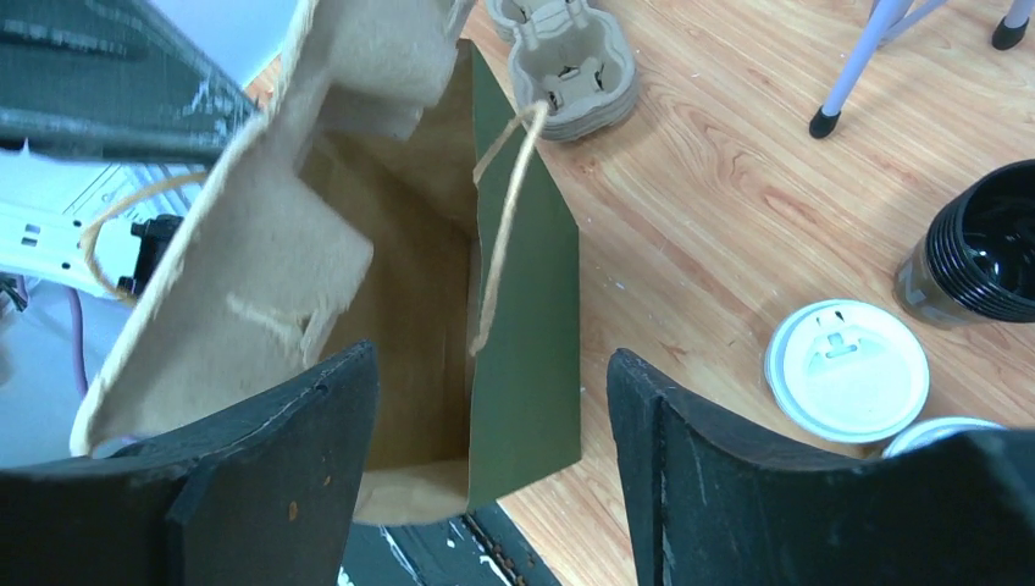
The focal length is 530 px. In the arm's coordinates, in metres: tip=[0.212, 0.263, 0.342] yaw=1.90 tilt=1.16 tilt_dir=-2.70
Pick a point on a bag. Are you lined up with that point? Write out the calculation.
Bag: at (525, 307)
Where the gripper would land if it went straight down: (603, 408)
Error right in the image ≈ -0.021 m
Error up in the image ≈ 0.045 m
Image right, in the arm's axes = (cos(yaw), sin(yaw)) = (cos(1.90), sin(1.90)) = (-0.323, 0.946)
Image up, in the arm's axes = (-sin(yaw), cos(yaw)) = (-0.946, -0.323)
Move = error right * image right + error up * image up = -0.021 * (-0.323, 0.946) + 0.045 * (-0.946, -0.323) = (-0.036, -0.034) m
Goal = tip + move = (0.212, 0.263) + (-0.036, -0.034) = (0.176, 0.229) m
Distance to move = sqrt((-0.036)^2 + (-0.034)^2) = 0.050 m
Lined up (within 0.02 m)? 0.050 >= 0.02, so no
